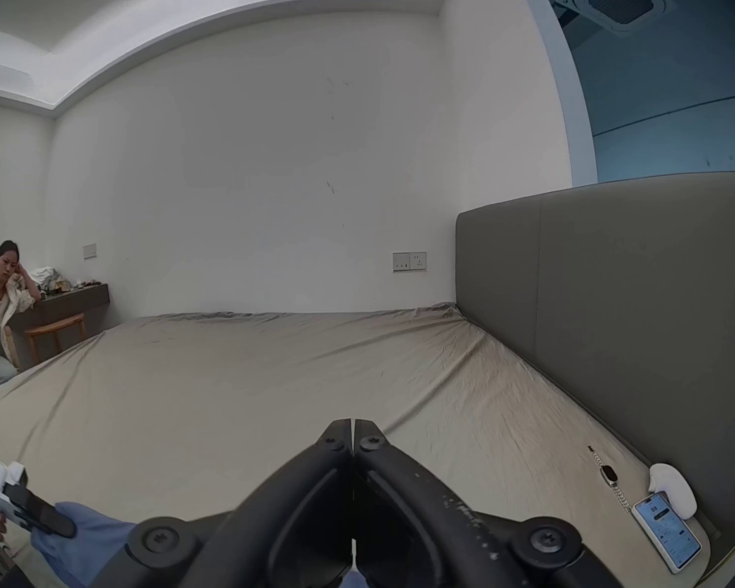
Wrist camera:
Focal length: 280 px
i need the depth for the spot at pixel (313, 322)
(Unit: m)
1.31 meters.
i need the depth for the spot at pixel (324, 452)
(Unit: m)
0.08 meters.
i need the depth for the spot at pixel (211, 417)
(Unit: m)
0.55 meters.
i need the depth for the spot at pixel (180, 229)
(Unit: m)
1.36 meters.
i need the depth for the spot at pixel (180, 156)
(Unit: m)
1.28 meters.
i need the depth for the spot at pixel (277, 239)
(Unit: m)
1.40 meters.
